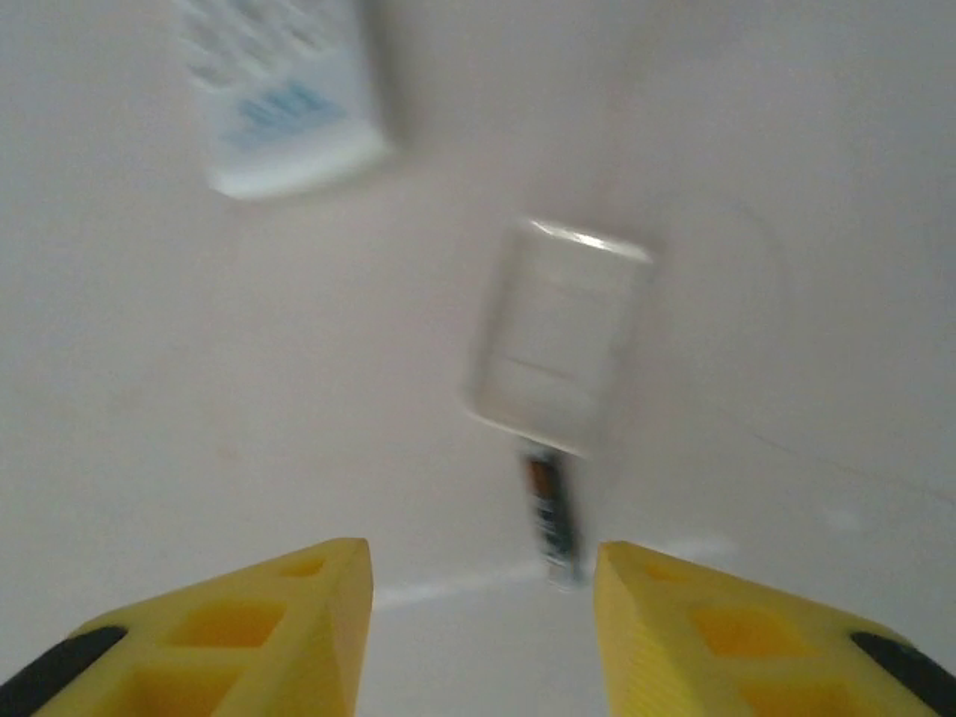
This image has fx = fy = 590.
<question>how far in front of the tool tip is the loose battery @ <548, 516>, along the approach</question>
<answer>5.7 centimeters</answer>
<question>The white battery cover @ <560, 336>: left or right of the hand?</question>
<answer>right</answer>
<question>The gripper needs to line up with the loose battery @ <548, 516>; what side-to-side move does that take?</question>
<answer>right by 1.9 centimeters</answer>
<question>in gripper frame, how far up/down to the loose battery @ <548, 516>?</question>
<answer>down by 4.0 centimeters</answer>
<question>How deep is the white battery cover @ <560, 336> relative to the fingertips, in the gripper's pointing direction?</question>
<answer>7.5 centimeters</answer>
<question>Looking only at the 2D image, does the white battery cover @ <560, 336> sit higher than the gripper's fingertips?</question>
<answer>yes</answer>
